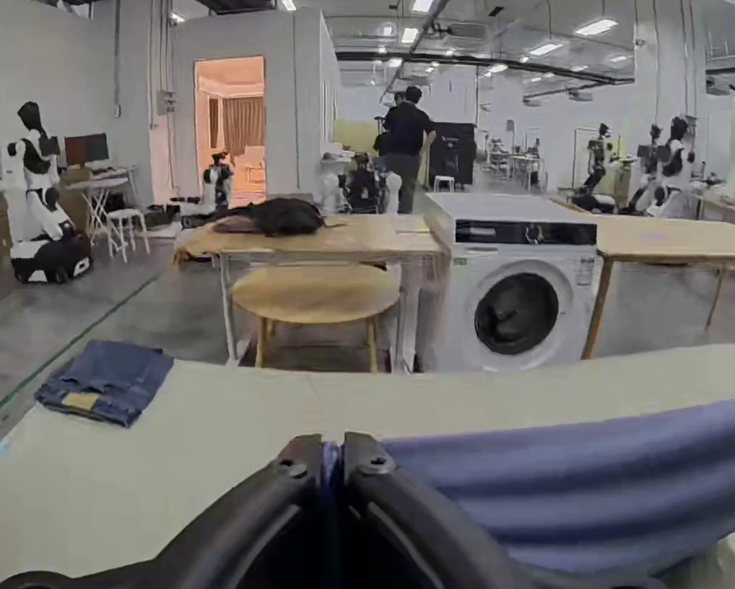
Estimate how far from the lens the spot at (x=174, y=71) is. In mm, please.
About 5182mm.
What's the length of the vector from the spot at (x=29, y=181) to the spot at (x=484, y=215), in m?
About 3.390m.
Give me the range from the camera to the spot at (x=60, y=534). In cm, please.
About 42.8cm.
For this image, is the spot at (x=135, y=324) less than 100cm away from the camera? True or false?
False.
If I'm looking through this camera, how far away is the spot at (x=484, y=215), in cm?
About 138.5cm.
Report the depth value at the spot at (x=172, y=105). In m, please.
About 5.315m.
